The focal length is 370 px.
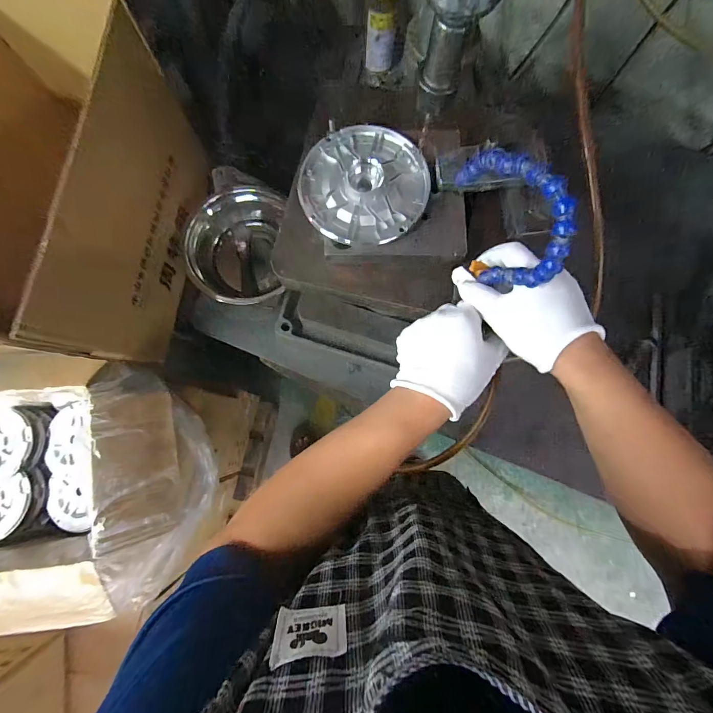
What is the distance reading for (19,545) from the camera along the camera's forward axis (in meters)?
0.621

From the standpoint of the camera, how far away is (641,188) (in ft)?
2.971

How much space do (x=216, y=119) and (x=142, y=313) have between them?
0.405 m

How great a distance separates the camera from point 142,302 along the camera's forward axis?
0.606m

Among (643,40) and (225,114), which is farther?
(643,40)

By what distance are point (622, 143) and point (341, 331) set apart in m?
0.876

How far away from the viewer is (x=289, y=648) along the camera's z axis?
21.0 centimetres

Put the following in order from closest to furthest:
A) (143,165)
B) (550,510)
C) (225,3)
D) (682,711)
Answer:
(682,711)
(143,165)
(225,3)
(550,510)

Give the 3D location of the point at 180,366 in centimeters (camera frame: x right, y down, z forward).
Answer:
(-50.1, 2.8, 104.4)

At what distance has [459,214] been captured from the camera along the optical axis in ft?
1.267

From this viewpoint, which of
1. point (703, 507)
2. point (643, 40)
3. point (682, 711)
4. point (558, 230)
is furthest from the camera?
point (643, 40)

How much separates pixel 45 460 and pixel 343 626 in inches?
28.36

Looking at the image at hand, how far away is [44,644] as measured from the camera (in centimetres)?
63.9

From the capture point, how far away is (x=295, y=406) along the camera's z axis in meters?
1.316

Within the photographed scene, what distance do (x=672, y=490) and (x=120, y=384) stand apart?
27.52 inches

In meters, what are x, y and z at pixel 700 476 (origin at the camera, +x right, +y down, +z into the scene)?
(0.265, 0.092, 0.282)

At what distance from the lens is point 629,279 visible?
72.7 cm

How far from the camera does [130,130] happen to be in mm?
503

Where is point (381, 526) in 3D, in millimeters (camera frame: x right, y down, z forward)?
(23, 152, 328)

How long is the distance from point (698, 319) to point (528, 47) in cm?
76.7

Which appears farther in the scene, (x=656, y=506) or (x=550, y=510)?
(x=550, y=510)

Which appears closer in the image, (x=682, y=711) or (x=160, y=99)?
(x=682, y=711)

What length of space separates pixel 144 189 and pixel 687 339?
96.5 centimetres
